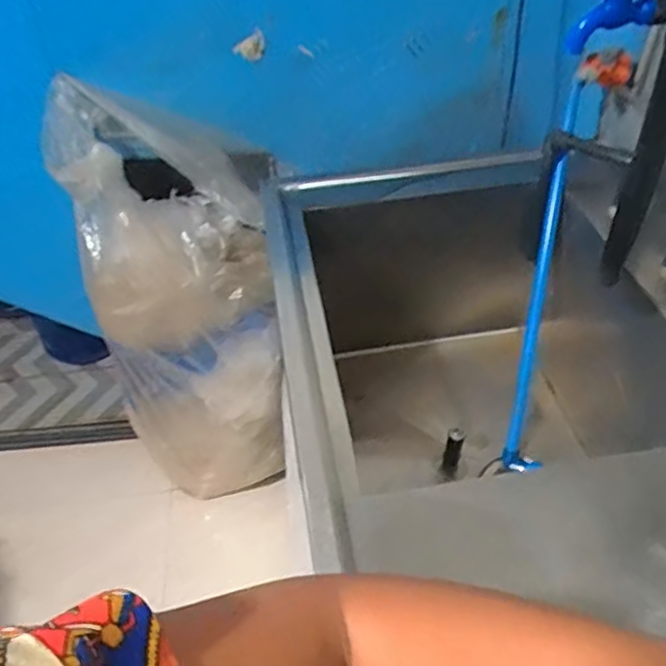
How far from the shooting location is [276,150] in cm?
126.2

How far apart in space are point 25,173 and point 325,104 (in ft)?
1.771

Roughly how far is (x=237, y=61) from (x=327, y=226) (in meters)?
0.330

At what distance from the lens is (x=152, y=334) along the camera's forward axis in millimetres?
1068

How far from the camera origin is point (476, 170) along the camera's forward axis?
0.955m

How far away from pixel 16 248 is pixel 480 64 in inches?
38.25

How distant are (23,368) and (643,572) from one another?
156.7cm

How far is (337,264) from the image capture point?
0.996 meters

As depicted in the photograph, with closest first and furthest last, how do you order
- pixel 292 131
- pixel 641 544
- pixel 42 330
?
pixel 641 544
pixel 292 131
pixel 42 330

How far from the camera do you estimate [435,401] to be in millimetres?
1088

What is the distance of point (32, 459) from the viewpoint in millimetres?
1548

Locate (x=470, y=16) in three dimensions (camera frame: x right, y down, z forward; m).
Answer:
(0.233, -0.539, 1.054)

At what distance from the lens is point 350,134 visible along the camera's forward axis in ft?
4.084

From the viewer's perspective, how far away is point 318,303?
0.790m

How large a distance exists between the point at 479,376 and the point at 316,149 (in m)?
0.575

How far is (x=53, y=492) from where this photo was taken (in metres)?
1.506

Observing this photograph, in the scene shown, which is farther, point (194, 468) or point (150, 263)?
point (194, 468)

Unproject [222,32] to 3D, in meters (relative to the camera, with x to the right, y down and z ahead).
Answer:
(-0.165, -0.447, 0.924)

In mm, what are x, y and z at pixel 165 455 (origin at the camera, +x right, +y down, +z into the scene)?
(-369, 271, 1371)

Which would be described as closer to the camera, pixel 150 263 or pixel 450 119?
pixel 150 263

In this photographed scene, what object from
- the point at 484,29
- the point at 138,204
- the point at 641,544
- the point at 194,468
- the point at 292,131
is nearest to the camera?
the point at 641,544

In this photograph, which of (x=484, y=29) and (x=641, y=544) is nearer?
(x=641, y=544)

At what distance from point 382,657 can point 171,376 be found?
933mm
